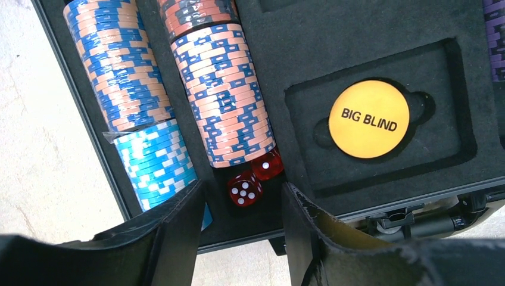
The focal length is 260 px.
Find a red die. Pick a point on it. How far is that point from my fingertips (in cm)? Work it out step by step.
Where the fingertips would meet: at (243, 186), depth ~ 14.8 cm
Red die: at (244, 186), depth ~ 15.9 cm
Forward = object depth - fingertip depth = 15.9 - 14.8 = 1.1 cm
Right of the fingertips ~ 0.0 cm
Down from the fingertips ~ 0.1 cm
Straight-line distance = sqrt(forward**2 + right**2 + down**2) = sqrt(1.1**2 + 0.0**2 + 0.1**2) = 1.1 cm
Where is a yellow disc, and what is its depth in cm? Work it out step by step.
Location: (368, 114)
Edge pixels: (351, 155), (387, 83)
Size in the image = sqrt((387 - 351)**2 + (155 - 83)**2) = 80 px
Real size ~ 4.7 cm
Distance from the camera = focal length * real size / size in the image = 260 * 4.7 / 80 = 15.3 cm
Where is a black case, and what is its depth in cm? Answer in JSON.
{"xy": [327, 44], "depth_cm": 13.3}
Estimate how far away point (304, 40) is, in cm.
13.4
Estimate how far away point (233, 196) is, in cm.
16.0
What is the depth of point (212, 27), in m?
0.122
